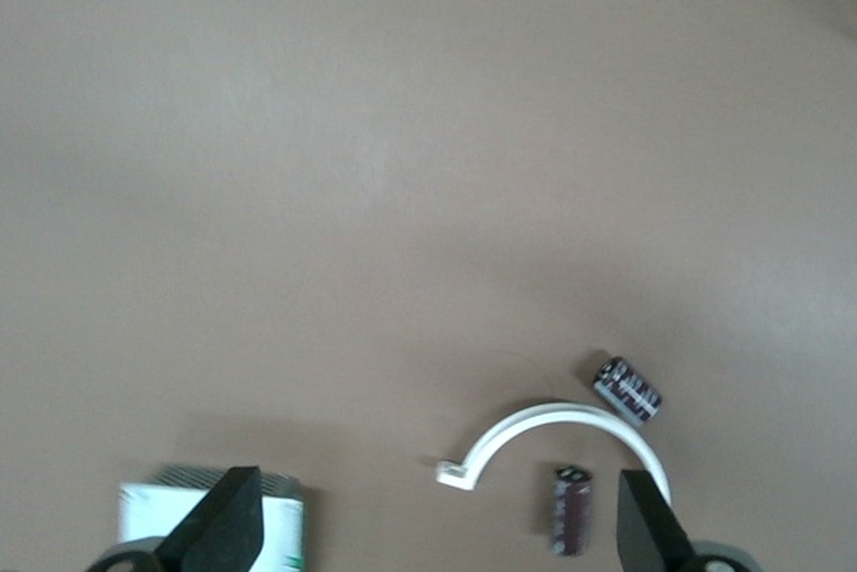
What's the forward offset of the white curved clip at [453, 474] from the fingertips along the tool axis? 0.298 m.
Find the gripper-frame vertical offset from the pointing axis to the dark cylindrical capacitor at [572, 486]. 0.126 m down.
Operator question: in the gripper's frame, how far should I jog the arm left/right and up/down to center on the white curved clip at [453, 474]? 0.009 m left and 0.121 m down.
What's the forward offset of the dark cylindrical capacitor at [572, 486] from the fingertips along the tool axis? 0.287 m.
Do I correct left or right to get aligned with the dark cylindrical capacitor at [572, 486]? Right.
